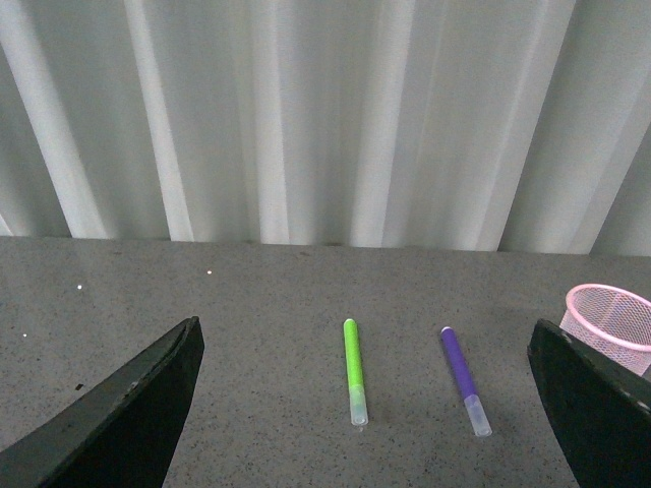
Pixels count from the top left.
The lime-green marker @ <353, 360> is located 13.6 inches from the end effector's fingertips.
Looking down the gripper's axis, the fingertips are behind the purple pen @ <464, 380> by 8.5 inches.
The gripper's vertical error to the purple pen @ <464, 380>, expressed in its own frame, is 10.1 inches down.
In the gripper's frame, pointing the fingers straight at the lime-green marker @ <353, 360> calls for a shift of 0.9 inches right and 9.8 inches down.
